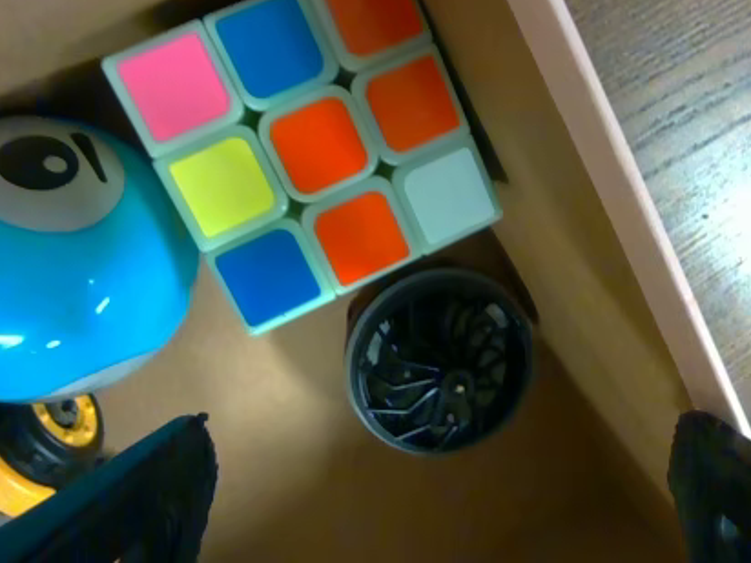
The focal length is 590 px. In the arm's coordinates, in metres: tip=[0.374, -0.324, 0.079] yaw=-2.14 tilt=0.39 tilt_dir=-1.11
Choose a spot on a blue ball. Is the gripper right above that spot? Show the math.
Blue ball: pixel (30, 254)
Going straight down, the gripper lands at: (394, 337)
Error right in the image ≈ -0.069 m
Error up in the image ≈ 0.028 m
Image right, in the arm's axes = (cos(yaw), sin(yaw)) = (cos(-2.14), sin(-2.14)) = (-0.539, -0.842)
Image up, in the arm's axes = (-sin(yaw), cos(yaw)) = (0.842, -0.539)
Move = error right × image right + error up × image up = -0.069 × (-0.539, -0.842) + 0.028 × (0.842, -0.539) = (0.061, 0.043) m
Target = tip + move = (0.374, -0.324) + (0.061, 0.043) = (0.435, -0.281) m
Distance to move = √(0.061² + 0.043²) = 0.075 m
Lined up (within 0.02 m)? 0.075 ≥ 0.02, so no
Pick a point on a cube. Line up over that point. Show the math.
Cube: pixel (166, 73)
Going straight down, the gripper lands at: (394, 337)
Error right in the image ≈ -0.045 m
Error up in the image ≈ 0.060 m
Image right, in the arm's axes = (cos(yaw), sin(yaw)) = (cos(-2.14), sin(-2.14)) = (-0.539, -0.842)
Image up, in the arm's axes = (-sin(yaw), cos(yaw)) = (0.842, -0.539)
Move = error right × image right + error up × image up = -0.045 × (-0.539, -0.842) + 0.060 × (0.842, -0.539) = (0.075, 0.006) m
Target = tip + move = (0.374, -0.324) + (0.075, 0.006) = (0.449, -0.318) m
Distance to move = √(0.075² + 0.006²) = 0.075 m
Lined up to begin with (within 0.02 m)? 0.075 ≥ 0.02, so no
